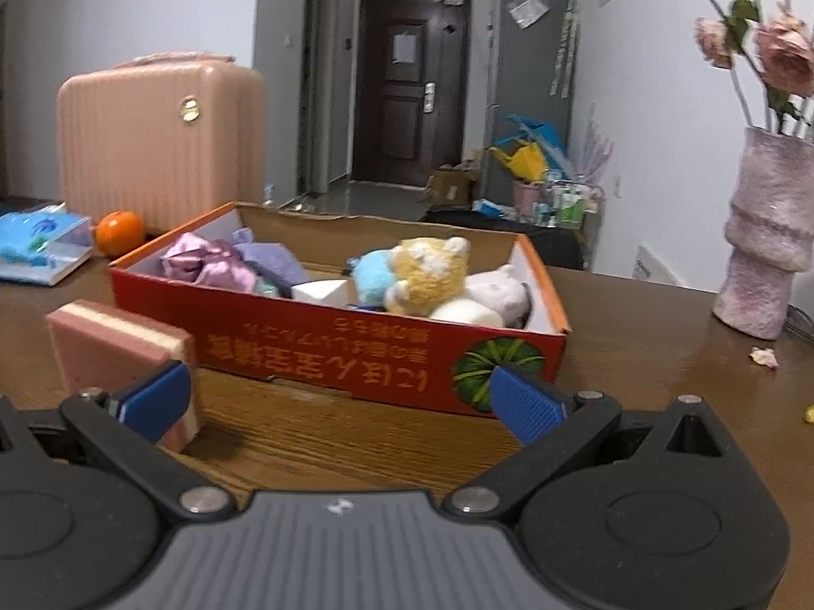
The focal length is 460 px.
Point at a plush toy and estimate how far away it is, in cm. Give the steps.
Pixel: (428, 269)
Endpoints: (393, 272), (464, 279)
Size in pixels = √((464 - 393)² + (279 - 272)²) = 71 px
Physical size ≈ 5.1 cm
Depth = focal length × physical size / size in pixels = 460 × 5.1 / 71 = 33.0 cm
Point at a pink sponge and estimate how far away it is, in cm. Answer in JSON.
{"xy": [105, 347], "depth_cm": 22.8}
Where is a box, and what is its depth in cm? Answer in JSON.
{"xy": [425, 364], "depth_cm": 27.9}
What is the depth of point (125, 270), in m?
0.312
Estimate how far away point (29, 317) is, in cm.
36.7
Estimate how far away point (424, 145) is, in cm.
465.7
